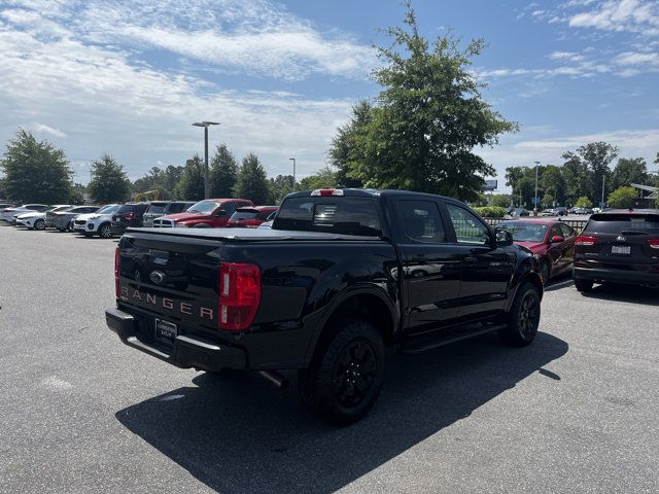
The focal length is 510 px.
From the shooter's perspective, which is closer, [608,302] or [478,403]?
[478,403]

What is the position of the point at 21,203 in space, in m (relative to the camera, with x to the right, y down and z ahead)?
(-26.06, -3.70, 42.97)

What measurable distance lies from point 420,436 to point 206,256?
2.07 meters

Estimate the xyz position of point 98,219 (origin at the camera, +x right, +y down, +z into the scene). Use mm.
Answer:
(-11016, -1300, 24234)

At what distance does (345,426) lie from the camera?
3.98 m

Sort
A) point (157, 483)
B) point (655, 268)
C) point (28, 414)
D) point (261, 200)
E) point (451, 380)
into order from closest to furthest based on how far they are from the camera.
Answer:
point (157, 483) → point (28, 414) → point (451, 380) → point (655, 268) → point (261, 200)

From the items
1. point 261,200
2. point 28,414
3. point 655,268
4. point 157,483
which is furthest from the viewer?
point 261,200

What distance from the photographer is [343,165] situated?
3059 centimetres

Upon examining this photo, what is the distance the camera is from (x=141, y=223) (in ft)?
78.7

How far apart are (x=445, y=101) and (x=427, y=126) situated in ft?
3.24

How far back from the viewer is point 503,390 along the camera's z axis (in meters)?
4.80

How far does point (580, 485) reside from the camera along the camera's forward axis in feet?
10.5

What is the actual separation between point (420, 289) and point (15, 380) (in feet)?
12.8

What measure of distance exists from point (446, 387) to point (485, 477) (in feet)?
5.29

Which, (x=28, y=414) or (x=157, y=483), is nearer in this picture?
(x=157, y=483)

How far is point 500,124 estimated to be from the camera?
16.1 meters

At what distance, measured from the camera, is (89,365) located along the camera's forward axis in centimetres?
526

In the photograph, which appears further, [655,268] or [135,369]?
[655,268]

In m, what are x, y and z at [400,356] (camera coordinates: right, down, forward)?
(0.82, 1.27, 5.91)

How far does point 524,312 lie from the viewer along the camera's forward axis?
20.8 ft

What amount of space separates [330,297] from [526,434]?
72.2 inches

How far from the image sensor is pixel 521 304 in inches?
244

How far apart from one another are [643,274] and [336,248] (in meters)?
7.81
